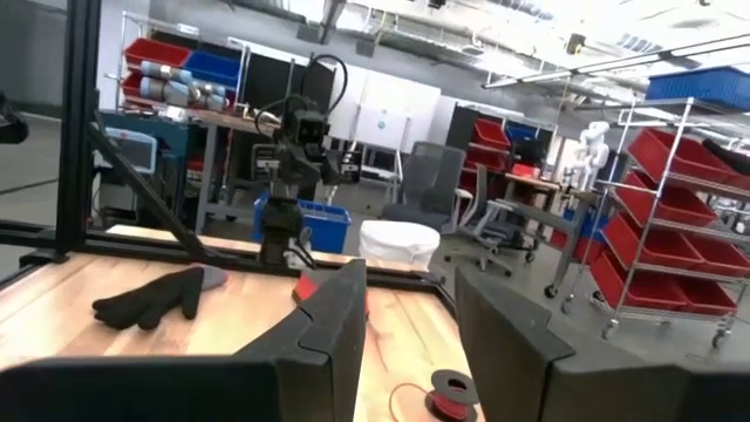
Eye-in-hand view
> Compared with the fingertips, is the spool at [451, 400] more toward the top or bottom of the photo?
Bottom.
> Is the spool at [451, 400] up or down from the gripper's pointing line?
Down.
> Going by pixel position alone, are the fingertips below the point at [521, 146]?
Yep.
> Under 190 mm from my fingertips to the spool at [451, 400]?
Nope.
